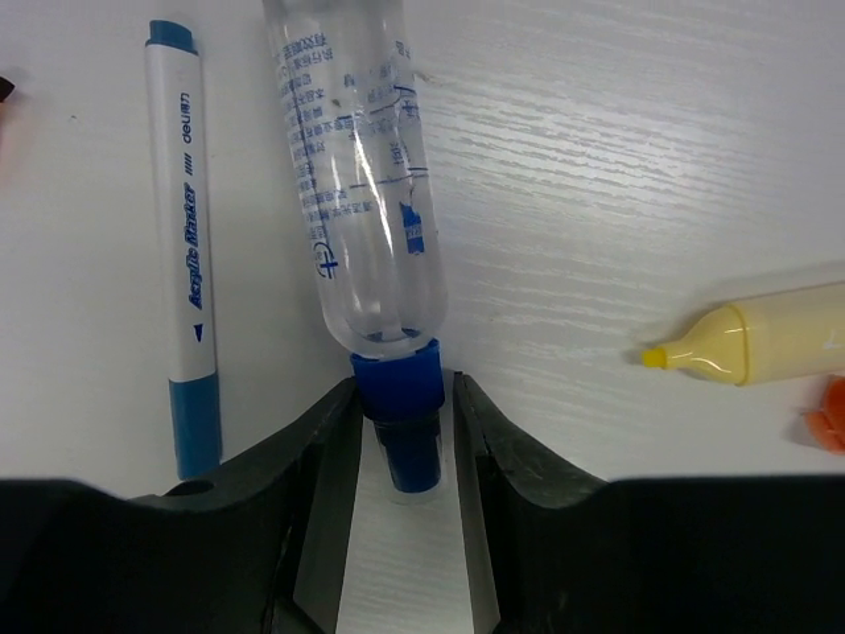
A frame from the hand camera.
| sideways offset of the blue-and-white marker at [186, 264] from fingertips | 6 cm to the left |
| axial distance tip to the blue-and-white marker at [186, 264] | 2 cm |
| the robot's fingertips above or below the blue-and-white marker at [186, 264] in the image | below |
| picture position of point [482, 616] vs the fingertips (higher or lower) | lower |
